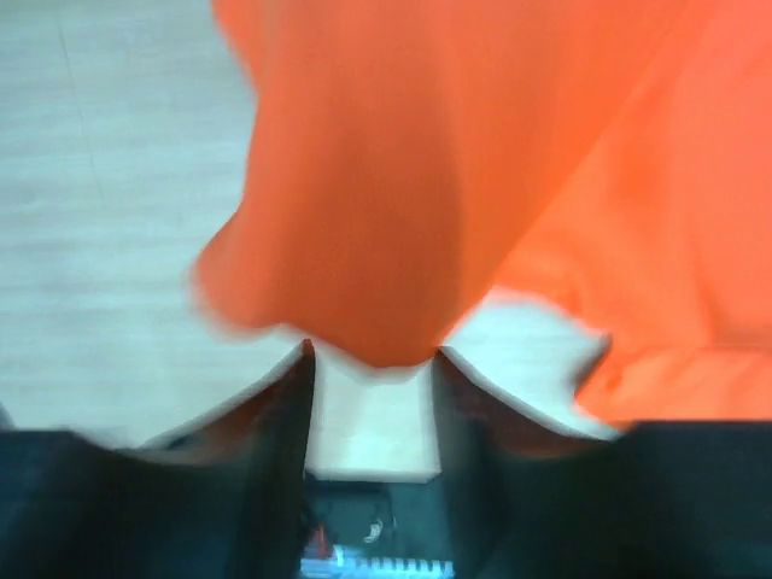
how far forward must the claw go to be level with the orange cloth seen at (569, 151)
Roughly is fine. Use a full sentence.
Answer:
Along where the gripper points, the separation between its tips and the orange cloth is 12 cm.
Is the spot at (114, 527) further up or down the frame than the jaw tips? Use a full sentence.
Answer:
The spot at (114, 527) is further down in the frame.
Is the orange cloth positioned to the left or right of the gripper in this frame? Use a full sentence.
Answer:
To bring the tool in line with the orange cloth, nudge it right.
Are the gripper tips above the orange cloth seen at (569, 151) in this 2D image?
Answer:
No.
